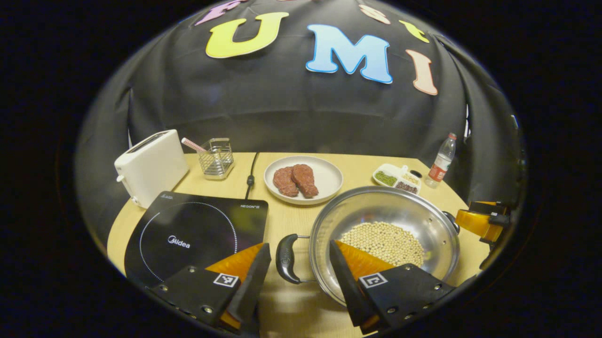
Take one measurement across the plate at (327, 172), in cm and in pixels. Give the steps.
Real size ≈ 22.6 cm
Opposite edges: (263, 177), (342, 183)
Size in the image = √((342 - 263)² + (183 - 177)²) = 79 px
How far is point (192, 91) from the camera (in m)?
0.415
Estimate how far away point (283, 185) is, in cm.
39.6
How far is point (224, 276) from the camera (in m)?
0.072
